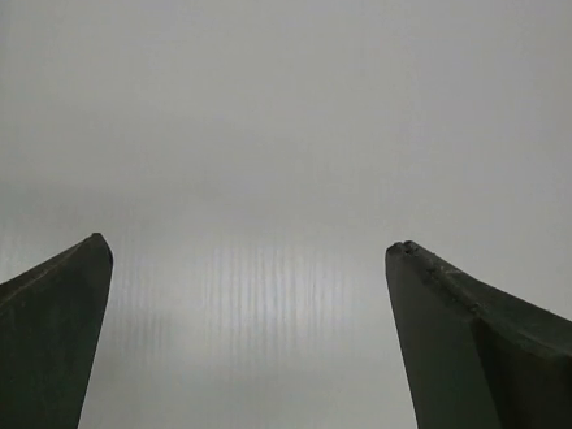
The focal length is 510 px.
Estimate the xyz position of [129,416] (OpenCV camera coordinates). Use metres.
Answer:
(-0.065, 0.084, 0.213)

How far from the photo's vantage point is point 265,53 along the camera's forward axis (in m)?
0.290

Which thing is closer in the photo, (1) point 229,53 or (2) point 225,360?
(2) point 225,360

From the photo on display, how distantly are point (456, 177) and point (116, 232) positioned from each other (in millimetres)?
223

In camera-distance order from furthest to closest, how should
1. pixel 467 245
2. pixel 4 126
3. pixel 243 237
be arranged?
pixel 467 245 > pixel 243 237 > pixel 4 126

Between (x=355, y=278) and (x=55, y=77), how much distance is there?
0.603 ft

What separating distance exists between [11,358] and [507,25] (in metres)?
0.434

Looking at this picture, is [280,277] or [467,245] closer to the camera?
[280,277]

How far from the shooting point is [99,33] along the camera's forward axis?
0.802 feet

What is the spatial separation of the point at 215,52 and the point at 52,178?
4.38 inches

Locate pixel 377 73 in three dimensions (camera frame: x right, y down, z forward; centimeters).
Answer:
(5.9, -9.2, 32.9)

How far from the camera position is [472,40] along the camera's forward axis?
384 millimetres

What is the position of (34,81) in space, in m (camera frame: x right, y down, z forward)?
(-0.115, -0.061, 0.224)

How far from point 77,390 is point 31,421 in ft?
0.080

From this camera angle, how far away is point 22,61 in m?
0.224

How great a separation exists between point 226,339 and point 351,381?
72 millimetres

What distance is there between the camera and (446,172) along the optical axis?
33.6 cm

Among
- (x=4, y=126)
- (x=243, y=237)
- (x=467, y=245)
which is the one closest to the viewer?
(x=4, y=126)

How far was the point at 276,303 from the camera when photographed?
25.7 cm

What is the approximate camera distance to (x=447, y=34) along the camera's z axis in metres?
0.372

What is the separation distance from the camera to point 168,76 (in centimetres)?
25.7

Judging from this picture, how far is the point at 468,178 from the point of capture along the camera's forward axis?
345 millimetres

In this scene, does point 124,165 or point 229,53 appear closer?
point 124,165
